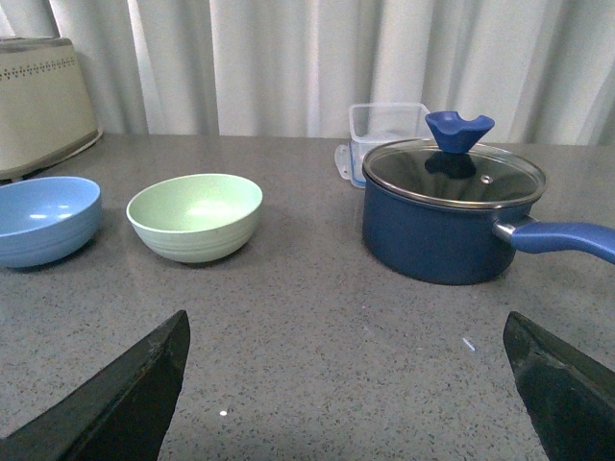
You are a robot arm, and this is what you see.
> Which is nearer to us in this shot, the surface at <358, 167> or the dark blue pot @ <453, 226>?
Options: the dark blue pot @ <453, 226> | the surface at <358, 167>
the dark blue pot @ <453, 226>
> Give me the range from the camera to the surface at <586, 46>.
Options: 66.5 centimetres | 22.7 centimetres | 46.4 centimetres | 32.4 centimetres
66.5 centimetres
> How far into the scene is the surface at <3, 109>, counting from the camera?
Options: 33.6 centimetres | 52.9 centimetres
52.9 centimetres
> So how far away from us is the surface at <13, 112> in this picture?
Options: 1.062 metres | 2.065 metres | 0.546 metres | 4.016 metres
0.546 metres
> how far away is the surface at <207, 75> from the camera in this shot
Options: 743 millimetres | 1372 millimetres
743 millimetres
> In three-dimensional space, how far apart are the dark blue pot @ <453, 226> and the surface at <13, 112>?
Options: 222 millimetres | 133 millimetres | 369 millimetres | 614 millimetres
614 millimetres
